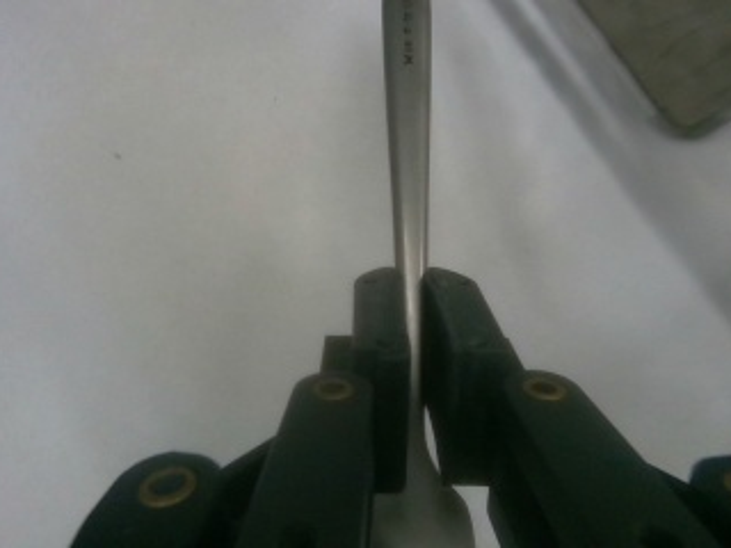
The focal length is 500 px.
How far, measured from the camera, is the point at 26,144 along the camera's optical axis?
18.0 centimetres

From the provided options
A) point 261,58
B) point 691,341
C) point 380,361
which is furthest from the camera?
point 261,58

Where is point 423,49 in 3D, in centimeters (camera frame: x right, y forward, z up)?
(1.0, 8.8, 4.0)

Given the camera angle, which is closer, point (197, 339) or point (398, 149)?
point (398, 149)

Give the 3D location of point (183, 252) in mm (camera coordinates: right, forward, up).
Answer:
(-62, 169, 7)

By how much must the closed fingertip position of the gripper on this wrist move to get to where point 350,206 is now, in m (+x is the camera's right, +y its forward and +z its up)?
(-0.014, 0.054, 0.029)

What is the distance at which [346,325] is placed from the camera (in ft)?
0.527

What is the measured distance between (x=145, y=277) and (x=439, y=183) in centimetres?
10.4

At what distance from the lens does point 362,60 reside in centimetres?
17.4

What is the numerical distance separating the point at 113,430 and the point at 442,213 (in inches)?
5.10

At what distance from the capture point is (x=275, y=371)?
0.161 m

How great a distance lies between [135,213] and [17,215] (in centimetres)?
4.5

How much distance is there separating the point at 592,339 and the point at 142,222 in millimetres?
154

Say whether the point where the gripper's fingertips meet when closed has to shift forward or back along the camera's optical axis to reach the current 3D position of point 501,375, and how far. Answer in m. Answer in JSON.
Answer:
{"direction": "back", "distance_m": 0.040}

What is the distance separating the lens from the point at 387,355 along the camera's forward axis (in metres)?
0.075

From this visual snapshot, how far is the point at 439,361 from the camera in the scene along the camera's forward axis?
3.13 inches

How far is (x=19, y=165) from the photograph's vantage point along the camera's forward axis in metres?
0.179

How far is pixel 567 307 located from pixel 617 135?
0.195 feet

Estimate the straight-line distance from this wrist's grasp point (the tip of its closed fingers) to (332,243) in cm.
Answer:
5.9

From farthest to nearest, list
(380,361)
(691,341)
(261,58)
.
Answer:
1. (261,58)
2. (691,341)
3. (380,361)

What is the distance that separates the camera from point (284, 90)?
175mm

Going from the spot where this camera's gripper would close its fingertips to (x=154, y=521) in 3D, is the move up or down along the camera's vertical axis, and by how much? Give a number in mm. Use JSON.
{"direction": "down", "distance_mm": 18}

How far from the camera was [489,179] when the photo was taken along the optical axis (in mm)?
164

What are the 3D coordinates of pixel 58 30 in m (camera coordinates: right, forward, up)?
(-0.116, 0.186, 0.092)

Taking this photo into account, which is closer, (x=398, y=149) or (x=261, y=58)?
(x=398, y=149)

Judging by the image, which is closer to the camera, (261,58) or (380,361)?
(380,361)
